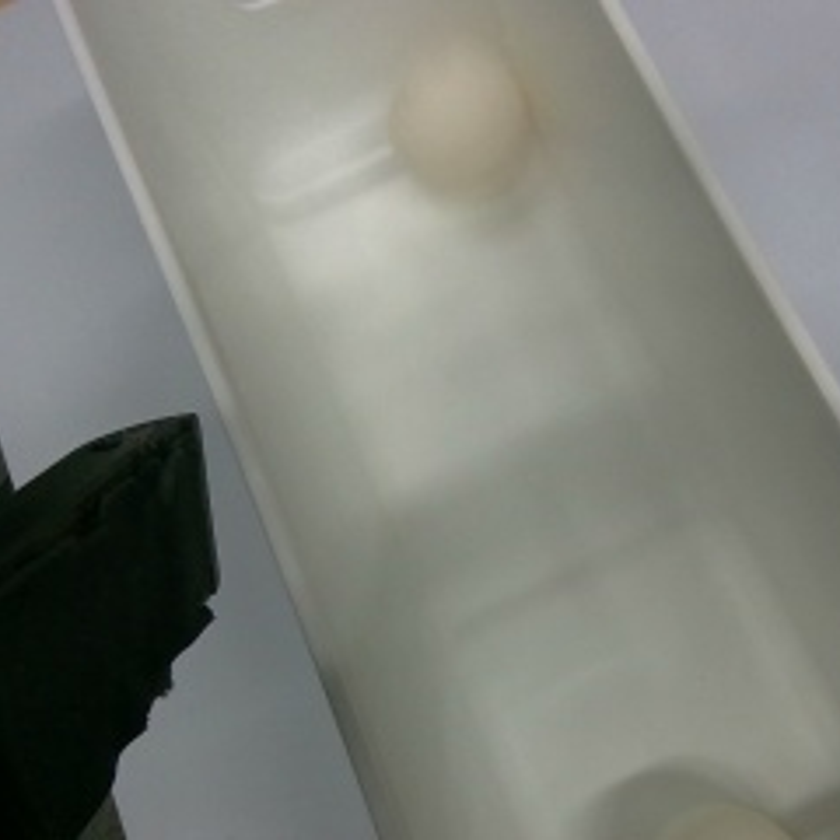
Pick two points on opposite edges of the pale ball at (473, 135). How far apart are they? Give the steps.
Physical size ≈ 4.5 cm
Opposite edges: (413, 62), (506, 176)
Apparent size = √((506 − 413)² + (176 − 62)²) = 147 px
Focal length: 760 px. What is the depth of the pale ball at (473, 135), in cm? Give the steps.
Depth = focal length × physical size ÷ apparent size = 760 × 4.5 ÷ 147 = 23.3 cm
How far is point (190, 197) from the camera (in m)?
0.184
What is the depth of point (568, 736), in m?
0.204
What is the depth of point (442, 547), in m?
0.216
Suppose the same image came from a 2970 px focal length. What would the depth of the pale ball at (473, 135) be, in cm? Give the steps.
Depth = focal length × physical size ÷ apparent size = 2970 × 4.5 ÷ 147 = 90.9 cm
